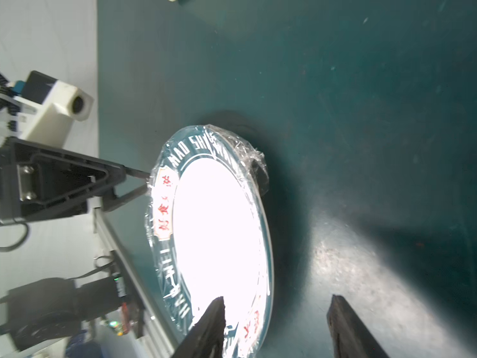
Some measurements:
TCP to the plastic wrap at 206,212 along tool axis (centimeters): 12.1
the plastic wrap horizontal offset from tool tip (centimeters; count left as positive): 6.7
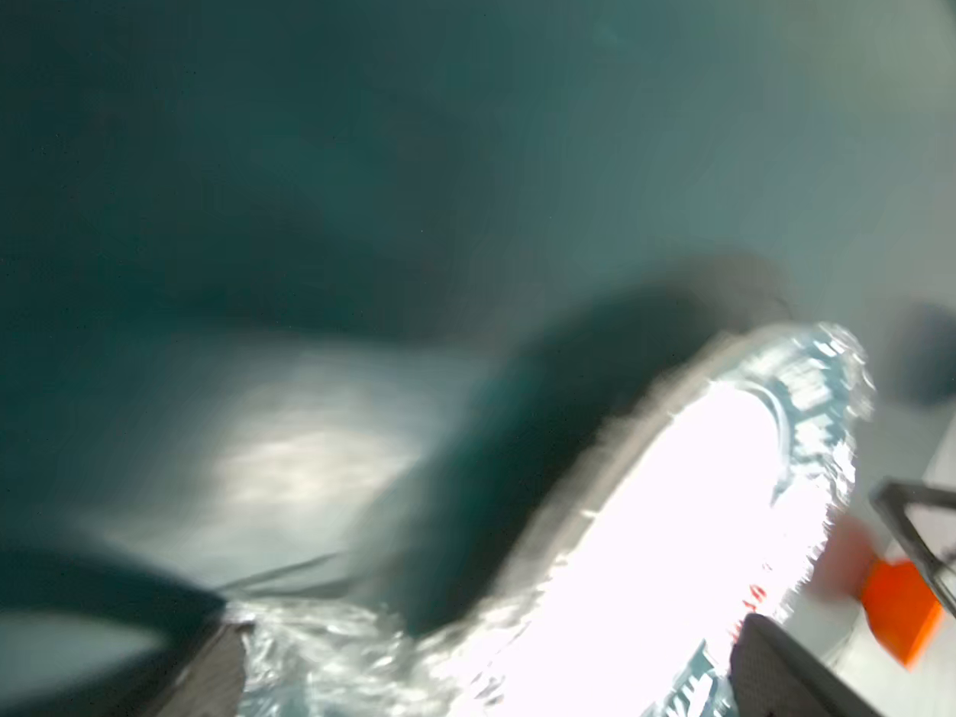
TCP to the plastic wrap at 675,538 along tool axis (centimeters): 7.1
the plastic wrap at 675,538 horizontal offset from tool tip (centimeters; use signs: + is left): -6.4
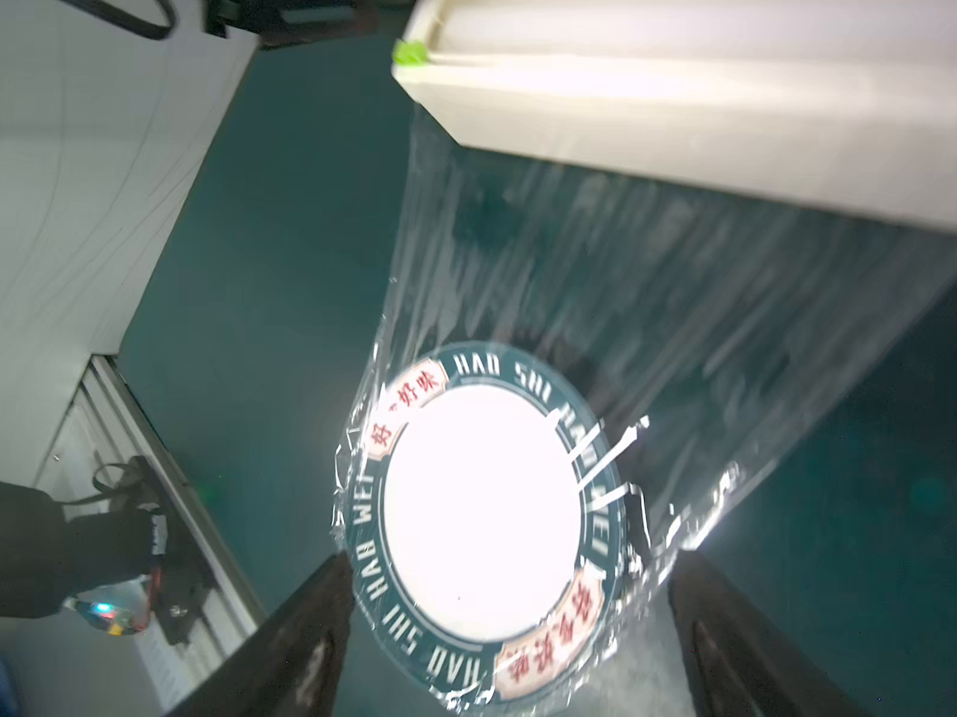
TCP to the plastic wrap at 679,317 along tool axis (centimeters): 16.1
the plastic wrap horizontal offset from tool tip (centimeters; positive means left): -10.3
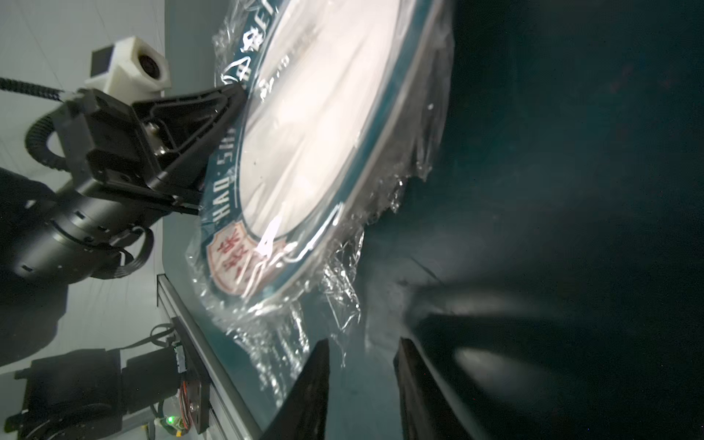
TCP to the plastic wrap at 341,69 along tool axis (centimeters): 5.6
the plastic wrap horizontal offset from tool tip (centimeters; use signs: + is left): 1.0
